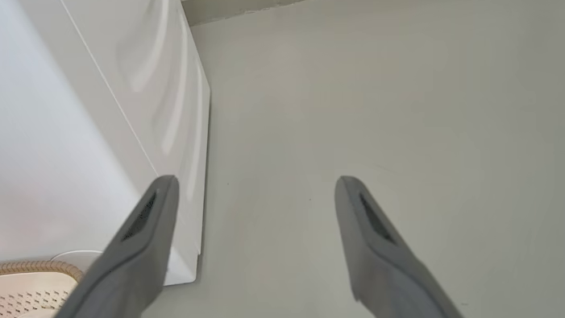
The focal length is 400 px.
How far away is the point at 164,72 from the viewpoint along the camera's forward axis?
473 mm

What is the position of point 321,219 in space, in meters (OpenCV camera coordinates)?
(0.051, 0.080, 0.548)

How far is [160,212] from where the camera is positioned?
0.282ft

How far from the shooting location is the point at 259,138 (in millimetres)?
668

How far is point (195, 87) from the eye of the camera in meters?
0.633

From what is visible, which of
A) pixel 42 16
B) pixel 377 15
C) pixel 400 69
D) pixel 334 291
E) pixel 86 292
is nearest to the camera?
pixel 86 292

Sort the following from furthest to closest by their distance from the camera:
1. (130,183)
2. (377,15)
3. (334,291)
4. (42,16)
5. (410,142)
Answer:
(377,15), (410,142), (334,291), (130,183), (42,16)

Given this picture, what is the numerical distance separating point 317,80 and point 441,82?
8.25 inches

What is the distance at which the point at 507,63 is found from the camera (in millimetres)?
683

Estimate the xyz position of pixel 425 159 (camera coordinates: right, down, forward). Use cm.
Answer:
(20.1, -0.1, 58.5)

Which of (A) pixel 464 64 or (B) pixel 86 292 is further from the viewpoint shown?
(A) pixel 464 64

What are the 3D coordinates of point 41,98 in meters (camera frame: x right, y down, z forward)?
(-0.175, -0.043, 0.268)

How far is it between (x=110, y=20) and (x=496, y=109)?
55.9 cm

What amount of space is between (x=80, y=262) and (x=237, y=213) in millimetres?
218

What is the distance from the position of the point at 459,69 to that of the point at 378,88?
0.453 ft

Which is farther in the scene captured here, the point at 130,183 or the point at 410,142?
the point at 410,142

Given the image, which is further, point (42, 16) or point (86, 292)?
point (42, 16)

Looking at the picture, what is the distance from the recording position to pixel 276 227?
55.2cm

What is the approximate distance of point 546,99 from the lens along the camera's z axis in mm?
617

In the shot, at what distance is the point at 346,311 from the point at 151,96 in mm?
324

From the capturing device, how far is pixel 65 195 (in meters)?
0.349

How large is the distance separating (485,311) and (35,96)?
0.473 metres

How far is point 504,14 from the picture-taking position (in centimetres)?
77.0
